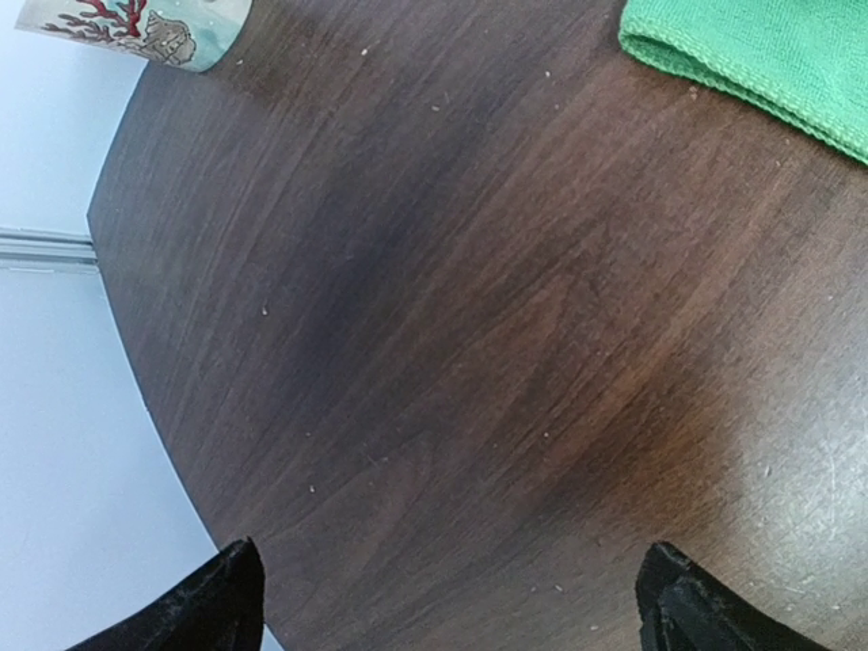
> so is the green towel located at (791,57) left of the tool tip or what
nope
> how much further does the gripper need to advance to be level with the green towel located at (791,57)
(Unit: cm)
5.1 cm
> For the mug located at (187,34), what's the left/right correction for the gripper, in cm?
16.1 cm to the left
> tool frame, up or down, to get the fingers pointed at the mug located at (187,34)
up
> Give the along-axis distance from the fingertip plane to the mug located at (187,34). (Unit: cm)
19.9 cm
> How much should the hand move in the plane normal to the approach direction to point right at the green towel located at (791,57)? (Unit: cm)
9.8 cm to the right / 12.4 cm up
